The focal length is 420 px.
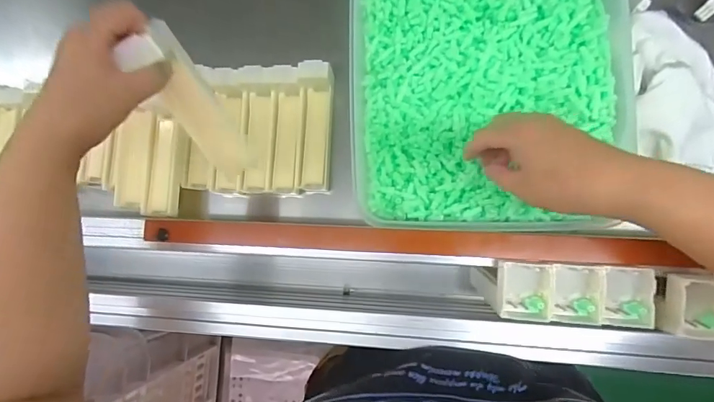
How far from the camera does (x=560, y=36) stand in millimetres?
409

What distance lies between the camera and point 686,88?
41.2 cm

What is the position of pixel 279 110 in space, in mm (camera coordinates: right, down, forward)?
(-92, -107, 499)

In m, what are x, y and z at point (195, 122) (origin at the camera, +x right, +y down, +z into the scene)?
(-0.136, -0.066, 0.352)

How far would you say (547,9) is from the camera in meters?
0.417

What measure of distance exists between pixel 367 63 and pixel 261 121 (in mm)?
143

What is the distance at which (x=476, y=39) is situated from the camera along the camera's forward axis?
0.434m

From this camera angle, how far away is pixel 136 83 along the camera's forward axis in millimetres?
288

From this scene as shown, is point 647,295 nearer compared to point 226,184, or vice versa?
point 647,295

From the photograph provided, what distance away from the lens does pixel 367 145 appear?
0.429 metres

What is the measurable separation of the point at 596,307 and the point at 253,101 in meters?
0.407

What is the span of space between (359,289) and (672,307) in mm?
286

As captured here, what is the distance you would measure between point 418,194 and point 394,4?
0.633ft

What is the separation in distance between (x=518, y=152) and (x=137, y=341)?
466mm

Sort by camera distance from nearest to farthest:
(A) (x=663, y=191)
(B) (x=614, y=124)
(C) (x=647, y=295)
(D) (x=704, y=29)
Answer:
1. (A) (x=663, y=191)
2. (C) (x=647, y=295)
3. (B) (x=614, y=124)
4. (D) (x=704, y=29)

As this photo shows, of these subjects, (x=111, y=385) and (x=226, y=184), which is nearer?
(x=111, y=385)

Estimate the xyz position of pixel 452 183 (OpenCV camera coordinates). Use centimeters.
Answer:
(9.2, -1.7, 41.5)

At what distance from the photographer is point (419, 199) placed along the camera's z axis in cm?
41.7

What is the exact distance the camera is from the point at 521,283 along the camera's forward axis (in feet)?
1.094

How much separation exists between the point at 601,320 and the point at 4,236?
41.0 cm

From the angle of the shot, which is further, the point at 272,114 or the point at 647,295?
the point at 272,114

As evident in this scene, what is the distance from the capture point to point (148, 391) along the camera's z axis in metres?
0.490

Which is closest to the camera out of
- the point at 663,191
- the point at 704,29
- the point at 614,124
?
the point at 663,191
